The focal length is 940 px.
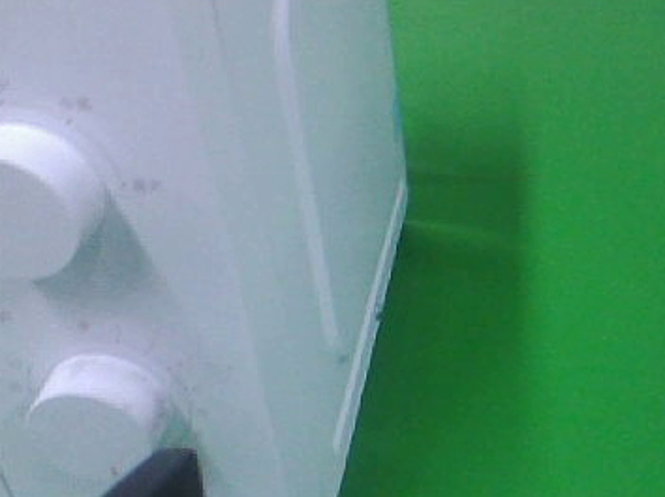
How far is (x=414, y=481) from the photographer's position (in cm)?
39.1

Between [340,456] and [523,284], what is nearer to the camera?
[340,456]

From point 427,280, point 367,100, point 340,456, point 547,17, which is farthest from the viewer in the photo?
point 547,17

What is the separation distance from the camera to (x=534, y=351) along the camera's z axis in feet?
1.498

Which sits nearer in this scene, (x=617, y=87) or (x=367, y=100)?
(x=367, y=100)

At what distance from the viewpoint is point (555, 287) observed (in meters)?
0.500

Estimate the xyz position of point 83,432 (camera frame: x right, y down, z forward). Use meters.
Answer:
(-0.070, 0.052, 0.278)

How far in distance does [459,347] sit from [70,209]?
0.262 meters

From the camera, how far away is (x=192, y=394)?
28.3cm

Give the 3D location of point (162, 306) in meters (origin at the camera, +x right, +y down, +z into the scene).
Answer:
(-0.047, 0.016, 0.268)

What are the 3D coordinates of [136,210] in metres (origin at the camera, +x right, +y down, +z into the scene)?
(-0.051, -0.010, 0.253)

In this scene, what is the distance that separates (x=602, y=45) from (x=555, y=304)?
392 mm

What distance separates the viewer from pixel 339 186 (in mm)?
380

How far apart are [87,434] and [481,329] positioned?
0.802 ft

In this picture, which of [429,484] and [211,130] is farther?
[429,484]

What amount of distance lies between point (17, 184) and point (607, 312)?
328 millimetres

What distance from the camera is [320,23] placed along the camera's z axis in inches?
13.83

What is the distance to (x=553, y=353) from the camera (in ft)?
1.490

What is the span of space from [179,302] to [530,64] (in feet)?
1.880

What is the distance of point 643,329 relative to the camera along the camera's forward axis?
0.464 m

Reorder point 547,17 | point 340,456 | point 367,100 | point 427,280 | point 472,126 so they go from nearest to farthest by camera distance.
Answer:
point 340,456
point 367,100
point 427,280
point 472,126
point 547,17

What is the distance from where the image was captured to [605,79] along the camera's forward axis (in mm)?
734

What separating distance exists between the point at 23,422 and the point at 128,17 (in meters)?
0.139
